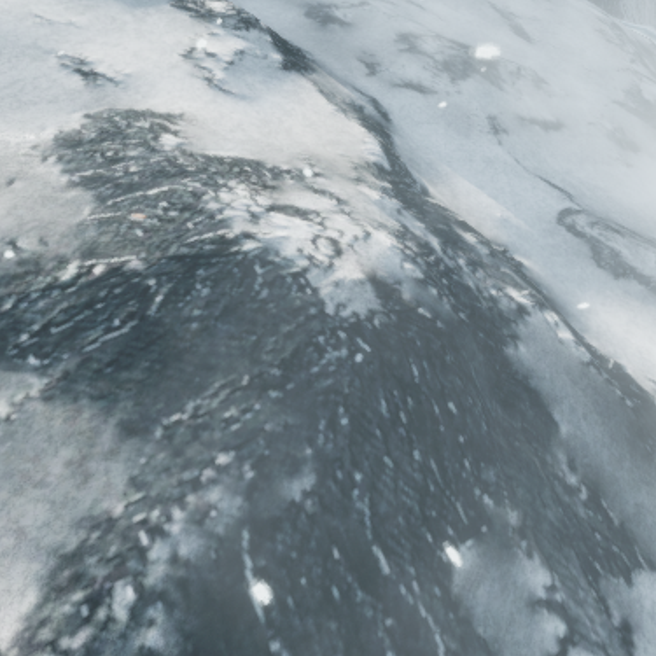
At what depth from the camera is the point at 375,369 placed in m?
2.42

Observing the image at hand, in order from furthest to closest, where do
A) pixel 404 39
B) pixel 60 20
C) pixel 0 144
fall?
pixel 404 39 > pixel 60 20 > pixel 0 144

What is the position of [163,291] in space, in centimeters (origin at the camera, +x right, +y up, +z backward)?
(-72, 16, -234)

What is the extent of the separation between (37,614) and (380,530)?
123cm

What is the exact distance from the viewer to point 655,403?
390cm

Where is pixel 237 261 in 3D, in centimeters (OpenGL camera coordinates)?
(-42, 30, -246)

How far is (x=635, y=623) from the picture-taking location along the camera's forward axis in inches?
103

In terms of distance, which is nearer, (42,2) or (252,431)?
(252,431)

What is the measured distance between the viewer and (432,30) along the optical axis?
26.3 ft

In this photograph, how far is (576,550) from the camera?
2.66 meters

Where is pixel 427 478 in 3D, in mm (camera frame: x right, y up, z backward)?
(392, -619, -2377)

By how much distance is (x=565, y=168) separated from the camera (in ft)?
22.5

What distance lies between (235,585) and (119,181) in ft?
6.80

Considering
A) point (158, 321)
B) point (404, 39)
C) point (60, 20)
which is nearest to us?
point (158, 321)

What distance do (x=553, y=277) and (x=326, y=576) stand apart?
11.4ft

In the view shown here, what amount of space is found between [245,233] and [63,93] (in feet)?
6.62

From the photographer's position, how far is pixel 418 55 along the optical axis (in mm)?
7030

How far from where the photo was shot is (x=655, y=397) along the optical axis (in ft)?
13.1

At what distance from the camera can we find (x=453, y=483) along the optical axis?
2444 millimetres

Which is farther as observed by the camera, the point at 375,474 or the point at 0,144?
the point at 0,144

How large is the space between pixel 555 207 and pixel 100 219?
4.51 m

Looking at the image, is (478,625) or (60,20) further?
(60,20)

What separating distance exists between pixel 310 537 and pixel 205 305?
1.02 meters
